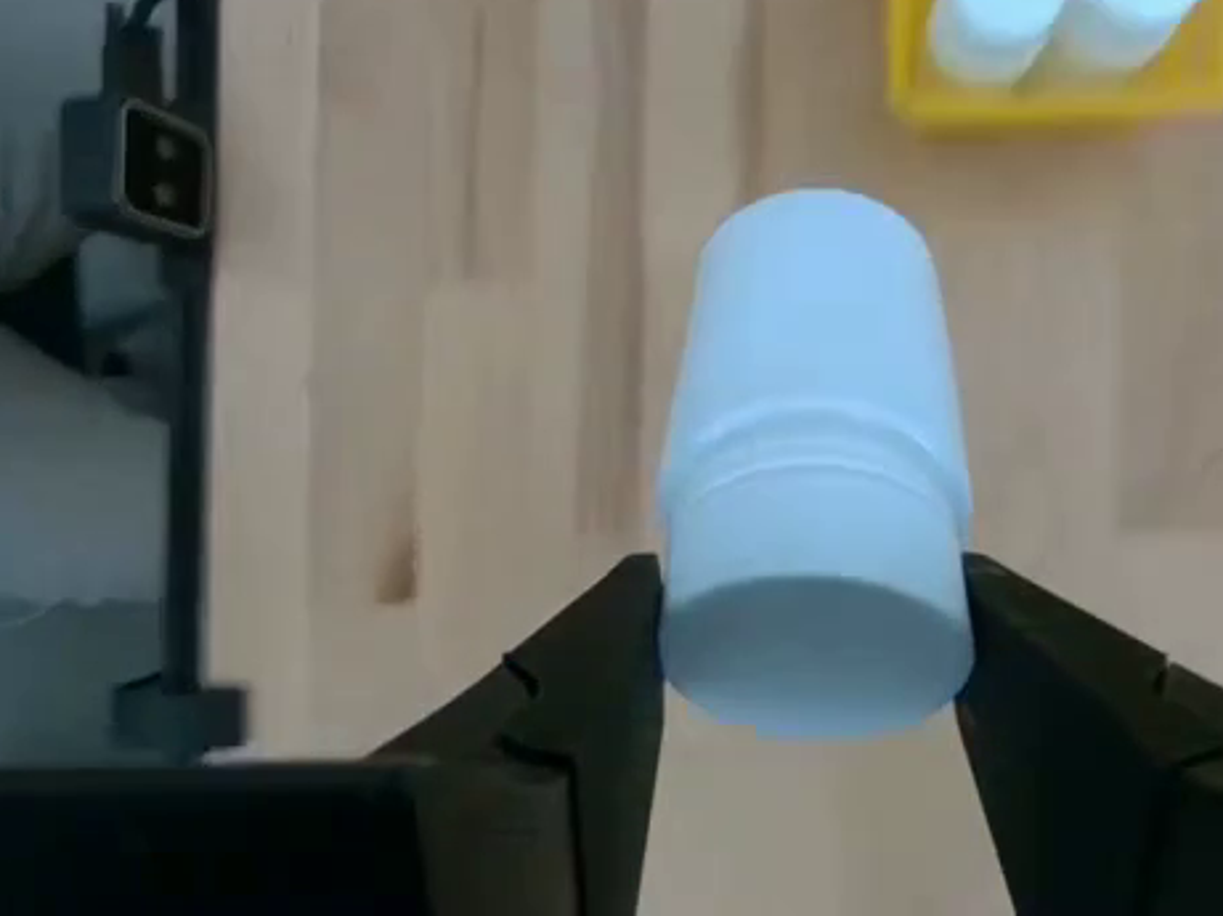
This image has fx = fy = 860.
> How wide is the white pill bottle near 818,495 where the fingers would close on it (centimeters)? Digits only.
3.6
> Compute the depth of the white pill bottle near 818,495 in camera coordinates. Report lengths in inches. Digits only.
3.5
